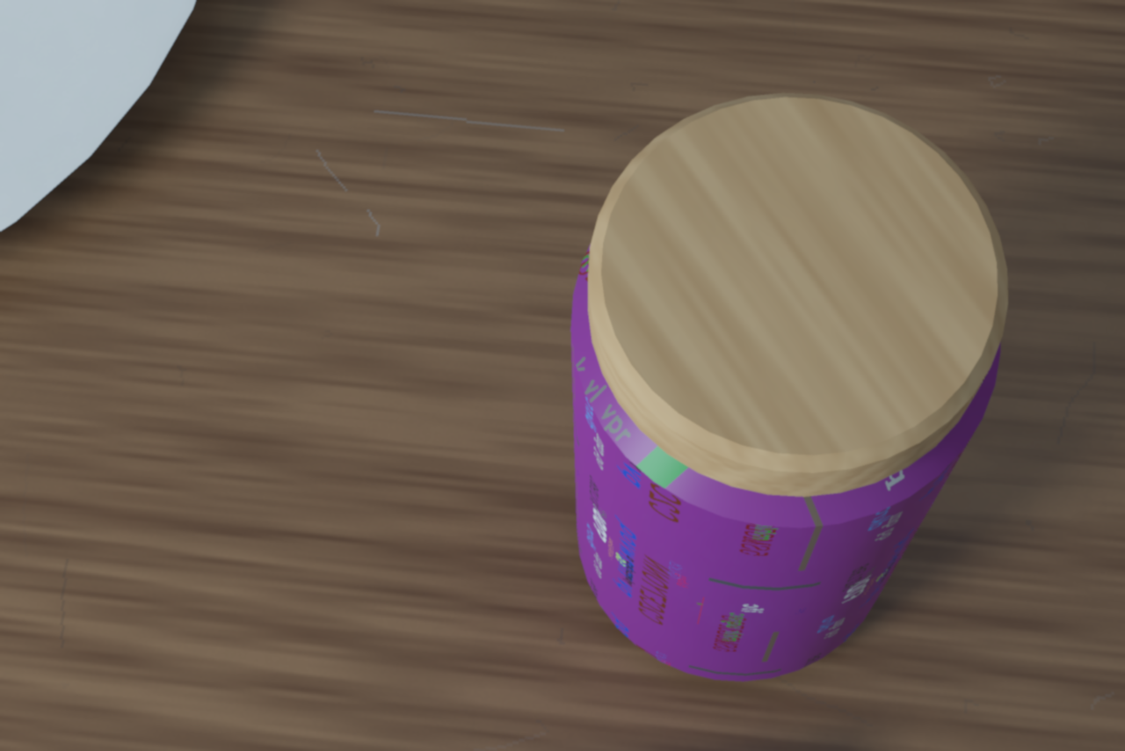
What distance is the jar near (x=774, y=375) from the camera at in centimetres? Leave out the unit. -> 25.6
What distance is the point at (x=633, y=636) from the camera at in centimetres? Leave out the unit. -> 36.9
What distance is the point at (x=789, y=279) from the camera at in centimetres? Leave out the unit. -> 26.2
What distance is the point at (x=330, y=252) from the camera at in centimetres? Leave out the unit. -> 41.7
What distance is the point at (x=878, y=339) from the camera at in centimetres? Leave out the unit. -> 25.8
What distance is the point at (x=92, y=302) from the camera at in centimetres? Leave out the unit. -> 41.3
